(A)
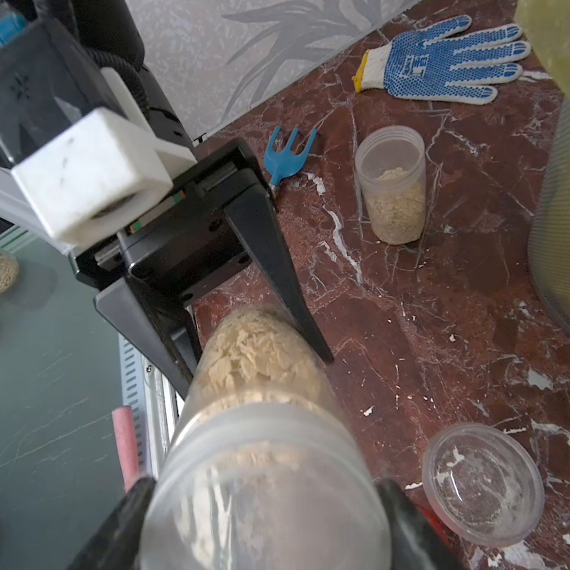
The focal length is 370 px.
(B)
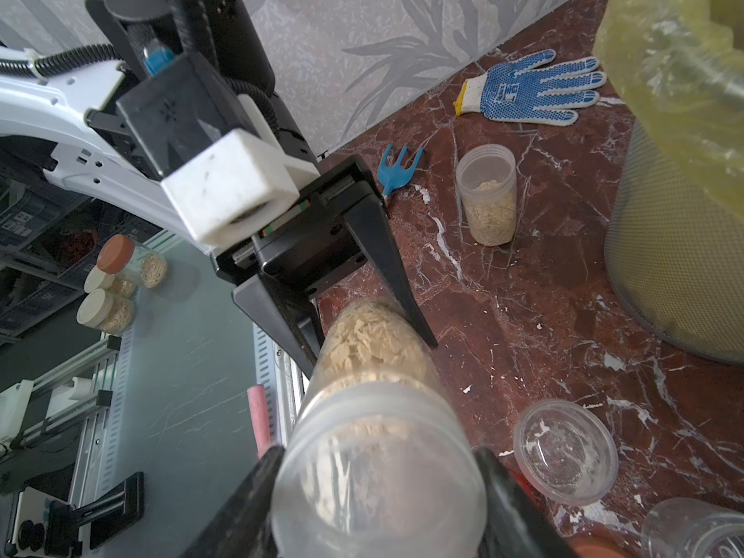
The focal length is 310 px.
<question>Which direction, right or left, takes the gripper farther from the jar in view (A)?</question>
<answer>Left</answer>
